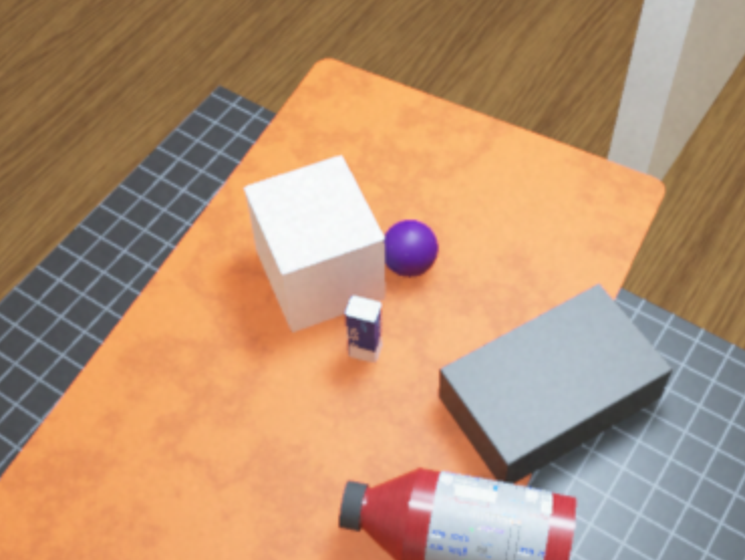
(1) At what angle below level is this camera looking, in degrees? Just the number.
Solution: 56
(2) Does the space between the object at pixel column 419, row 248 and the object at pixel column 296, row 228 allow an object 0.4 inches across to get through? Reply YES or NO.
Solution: NO.
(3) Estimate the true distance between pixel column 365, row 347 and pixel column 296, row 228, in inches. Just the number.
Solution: 3.8
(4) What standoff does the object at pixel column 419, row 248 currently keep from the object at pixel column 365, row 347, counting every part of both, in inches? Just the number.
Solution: 2.1
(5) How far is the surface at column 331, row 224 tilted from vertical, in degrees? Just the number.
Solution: 90
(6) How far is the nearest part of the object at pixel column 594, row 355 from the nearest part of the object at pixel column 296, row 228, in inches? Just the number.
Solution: 3.5
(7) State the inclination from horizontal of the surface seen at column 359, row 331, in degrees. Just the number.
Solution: 90
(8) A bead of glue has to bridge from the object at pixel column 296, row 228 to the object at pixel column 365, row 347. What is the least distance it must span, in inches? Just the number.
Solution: 0.9
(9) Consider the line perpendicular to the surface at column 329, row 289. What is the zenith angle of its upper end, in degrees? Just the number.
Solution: 90
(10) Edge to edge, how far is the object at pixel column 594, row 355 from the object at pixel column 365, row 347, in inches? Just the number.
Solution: 2.0
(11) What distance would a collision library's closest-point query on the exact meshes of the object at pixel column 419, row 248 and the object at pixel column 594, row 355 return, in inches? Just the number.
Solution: 3.3
